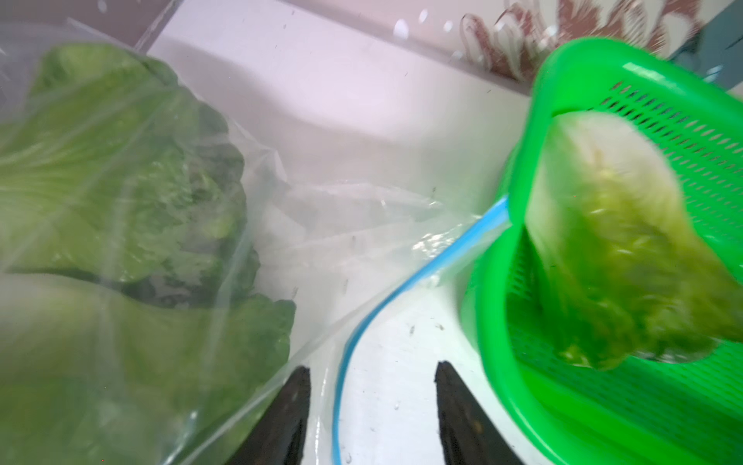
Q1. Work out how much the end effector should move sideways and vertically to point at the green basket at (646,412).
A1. 23.3cm to the right, 14.1cm down

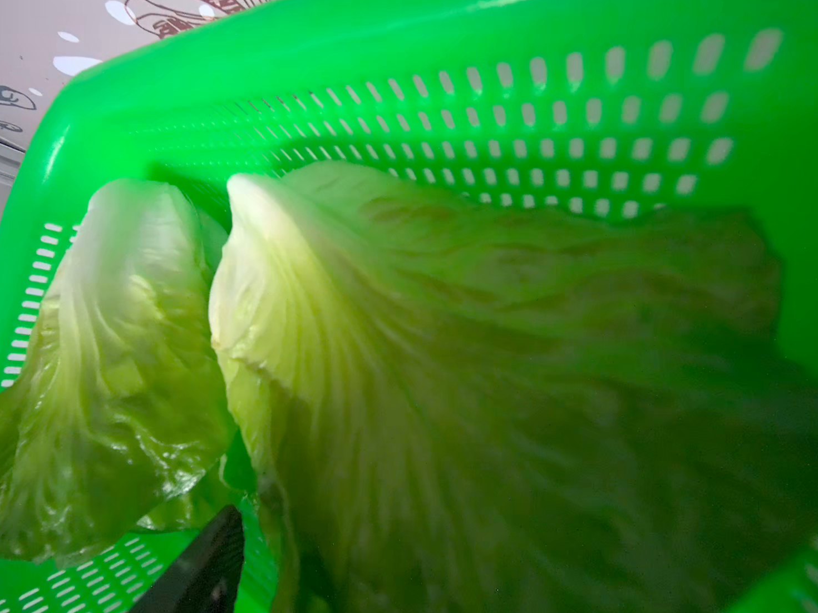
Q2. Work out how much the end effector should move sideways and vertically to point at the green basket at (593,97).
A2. 4.7cm to the right, 9.0cm up

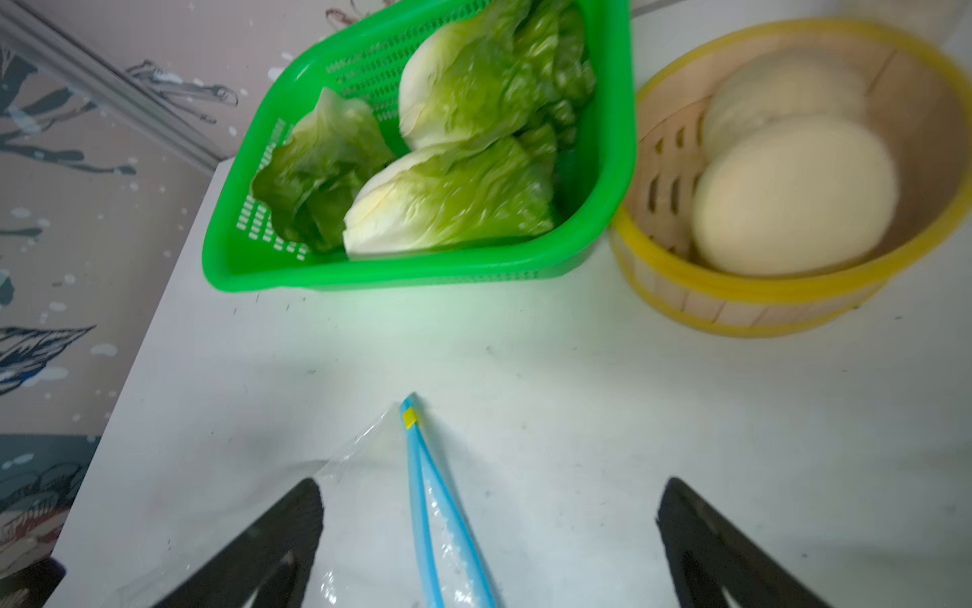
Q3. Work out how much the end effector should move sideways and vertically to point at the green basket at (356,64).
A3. 14.3cm to the left, 13.5cm up

